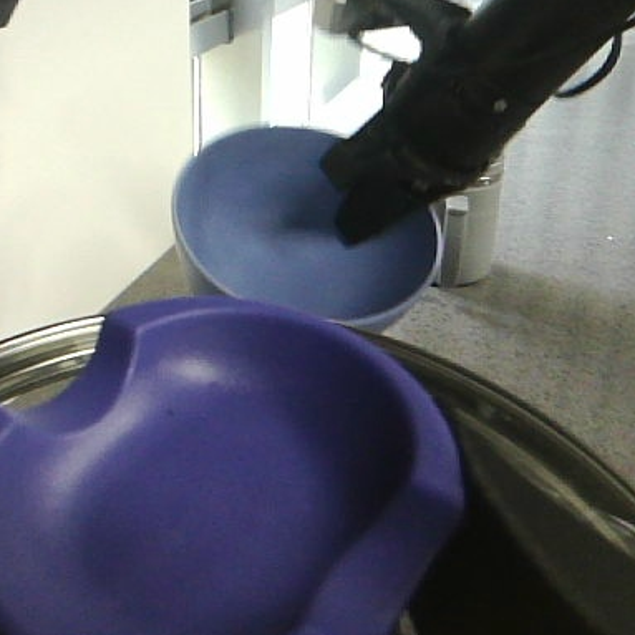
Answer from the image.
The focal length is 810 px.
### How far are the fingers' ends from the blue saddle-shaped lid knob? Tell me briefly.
My estimate: 0.02 meters.

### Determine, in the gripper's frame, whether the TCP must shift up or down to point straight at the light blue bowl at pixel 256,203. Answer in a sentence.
The gripper should go down.

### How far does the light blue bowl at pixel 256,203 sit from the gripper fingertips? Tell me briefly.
0.39 meters away.

